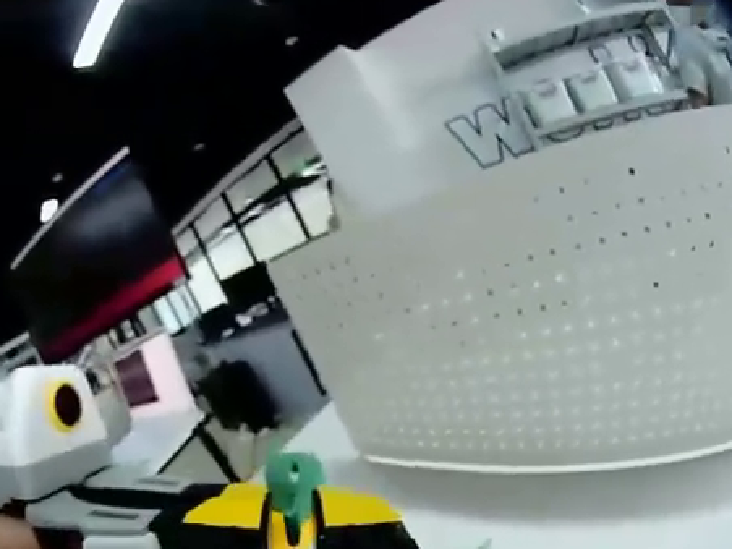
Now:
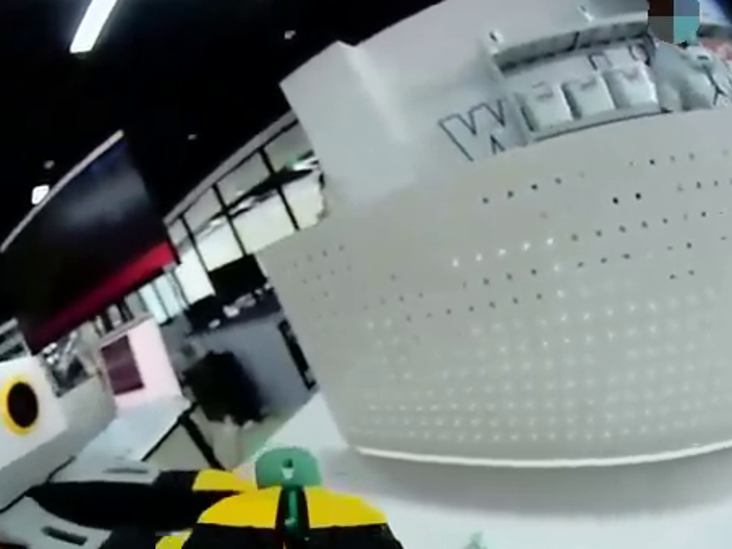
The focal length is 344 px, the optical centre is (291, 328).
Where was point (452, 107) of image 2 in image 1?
[457, 108]
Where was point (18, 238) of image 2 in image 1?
[29, 256]
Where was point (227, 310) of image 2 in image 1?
[240, 318]
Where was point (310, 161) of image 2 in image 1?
[317, 166]
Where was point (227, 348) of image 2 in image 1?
[240, 357]
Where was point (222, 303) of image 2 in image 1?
[235, 312]
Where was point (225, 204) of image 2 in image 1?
[235, 212]
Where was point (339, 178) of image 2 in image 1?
[347, 183]
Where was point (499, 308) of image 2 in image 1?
[504, 318]
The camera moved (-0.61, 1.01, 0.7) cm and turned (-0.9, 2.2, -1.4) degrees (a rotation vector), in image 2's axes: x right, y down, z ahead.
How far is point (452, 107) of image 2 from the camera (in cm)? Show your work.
Same point in image 1: (457, 108)
Lens distortion: too large to triangulate
Estimated depth ≈ 202.5 cm
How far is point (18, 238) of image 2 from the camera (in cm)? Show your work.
Same point in image 1: (29, 256)
Lens distortion: too large to triangulate
Estimated depth ≈ 69.3 cm
